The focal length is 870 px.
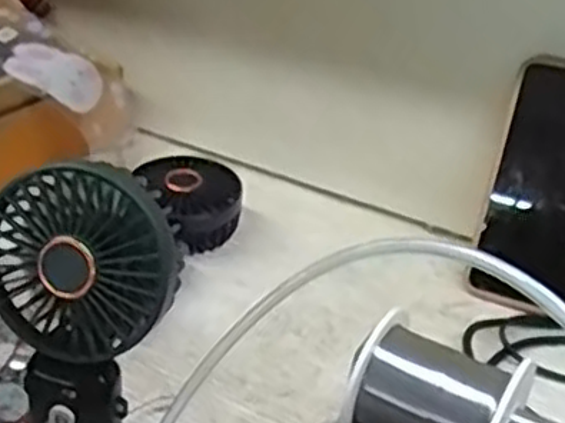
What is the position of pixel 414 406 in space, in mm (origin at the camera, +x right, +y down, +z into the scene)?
(54, 80, 356)

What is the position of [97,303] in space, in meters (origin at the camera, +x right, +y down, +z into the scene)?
(-0.081, 0.041, 0.376)

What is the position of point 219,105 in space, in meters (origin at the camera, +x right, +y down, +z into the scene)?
(-0.053, -0.087, 0.731)

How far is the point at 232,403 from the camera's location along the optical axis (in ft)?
1.651

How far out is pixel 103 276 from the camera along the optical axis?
0.373 metres

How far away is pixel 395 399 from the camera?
357 millimetres

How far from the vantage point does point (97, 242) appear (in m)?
0.416

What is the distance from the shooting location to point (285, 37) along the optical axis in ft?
2.288

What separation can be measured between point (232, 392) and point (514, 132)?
0.851 ft

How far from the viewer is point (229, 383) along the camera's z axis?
0.521m

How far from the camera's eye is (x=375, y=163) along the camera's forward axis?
69.1cm

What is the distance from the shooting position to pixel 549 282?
0.598 m

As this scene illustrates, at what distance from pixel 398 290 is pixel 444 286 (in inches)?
1.40

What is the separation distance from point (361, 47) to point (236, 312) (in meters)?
0.229

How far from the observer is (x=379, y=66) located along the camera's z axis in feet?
2.215

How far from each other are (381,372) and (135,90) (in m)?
0.477
